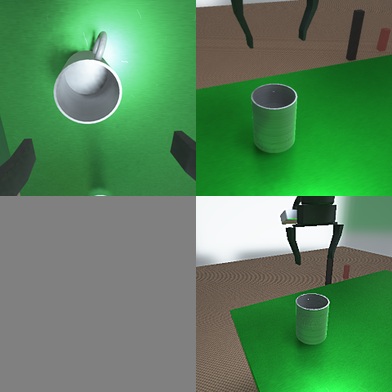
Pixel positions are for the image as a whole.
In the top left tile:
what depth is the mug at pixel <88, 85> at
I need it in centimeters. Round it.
32
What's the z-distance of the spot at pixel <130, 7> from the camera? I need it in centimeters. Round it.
27
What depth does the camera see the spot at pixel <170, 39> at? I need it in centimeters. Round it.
30
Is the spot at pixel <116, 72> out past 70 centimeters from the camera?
nope
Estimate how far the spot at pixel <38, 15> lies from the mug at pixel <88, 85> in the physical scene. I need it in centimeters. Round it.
15
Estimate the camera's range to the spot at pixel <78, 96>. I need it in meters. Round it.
0.30
